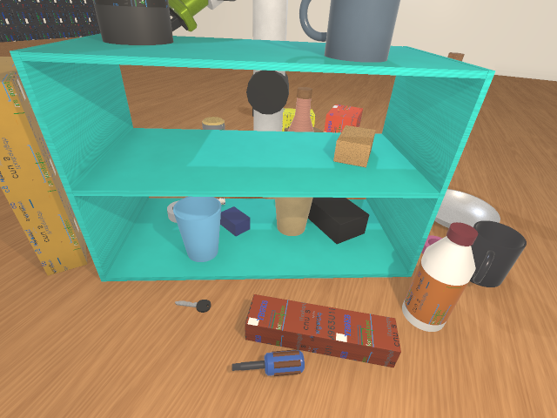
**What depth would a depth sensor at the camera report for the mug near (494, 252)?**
approximately 464 mm

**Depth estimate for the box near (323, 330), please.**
approximately 377 mm

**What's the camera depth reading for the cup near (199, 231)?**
approximately 459 mm

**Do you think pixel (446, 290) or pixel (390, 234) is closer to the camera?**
pixel (446, 290)

